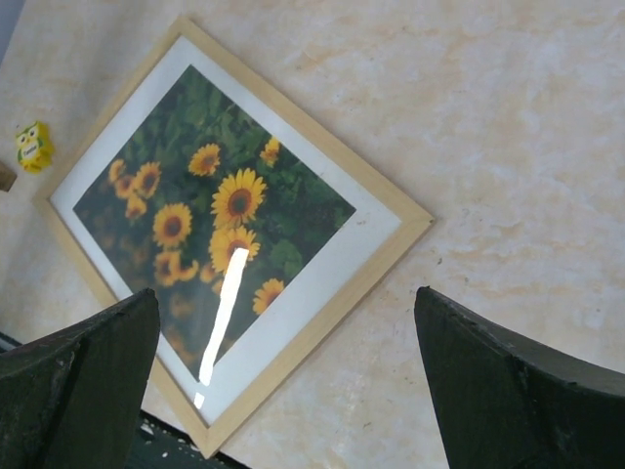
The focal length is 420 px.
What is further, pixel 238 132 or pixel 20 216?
pixel 20 216

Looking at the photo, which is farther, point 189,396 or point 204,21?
point 204,21

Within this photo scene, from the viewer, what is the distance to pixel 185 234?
0.499 m

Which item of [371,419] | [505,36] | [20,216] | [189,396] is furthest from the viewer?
[20,216]

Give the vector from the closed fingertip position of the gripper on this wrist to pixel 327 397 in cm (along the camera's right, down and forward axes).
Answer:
(2.4, 14.0, 26.9)

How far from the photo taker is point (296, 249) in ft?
1.481

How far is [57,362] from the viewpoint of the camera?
3.20 inches

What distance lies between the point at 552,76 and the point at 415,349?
0.291m

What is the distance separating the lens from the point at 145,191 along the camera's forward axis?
534mm

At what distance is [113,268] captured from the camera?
1.729ft

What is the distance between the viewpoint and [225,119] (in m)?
0.513

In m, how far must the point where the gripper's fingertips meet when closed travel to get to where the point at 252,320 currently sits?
0.317

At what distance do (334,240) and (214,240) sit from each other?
0.142 metres

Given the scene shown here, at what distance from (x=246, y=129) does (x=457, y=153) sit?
0.785 ft

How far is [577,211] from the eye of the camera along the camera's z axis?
381mm

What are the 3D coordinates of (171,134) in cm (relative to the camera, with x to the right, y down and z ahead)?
(-18.2, -12.9, 53.8)

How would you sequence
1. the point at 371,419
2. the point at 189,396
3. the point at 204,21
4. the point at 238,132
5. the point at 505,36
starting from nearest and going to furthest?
the point at 371,419
the point at 505,36
the point at 189,396
the point at 238,132
the point at 204,21

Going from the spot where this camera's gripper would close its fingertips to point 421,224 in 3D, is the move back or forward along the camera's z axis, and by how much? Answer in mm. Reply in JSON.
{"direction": "forward", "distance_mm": 270}

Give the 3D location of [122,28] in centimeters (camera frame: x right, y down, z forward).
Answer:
(-28.1, -30.3, 61.0)

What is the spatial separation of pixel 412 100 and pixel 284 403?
0.342 metres

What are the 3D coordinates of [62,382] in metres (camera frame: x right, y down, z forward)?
(-0.051, 0.030, 0.083)

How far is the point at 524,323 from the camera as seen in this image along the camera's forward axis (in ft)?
1.236

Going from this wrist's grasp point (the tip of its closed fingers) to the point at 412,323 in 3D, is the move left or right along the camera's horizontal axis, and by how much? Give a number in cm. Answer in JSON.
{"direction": "right", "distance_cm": 10.4}

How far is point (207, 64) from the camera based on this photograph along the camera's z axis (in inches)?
21.29

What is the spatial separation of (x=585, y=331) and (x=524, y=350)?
1.088 ft

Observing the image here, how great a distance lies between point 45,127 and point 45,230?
0.525 feet

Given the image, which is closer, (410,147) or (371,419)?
(371,419)
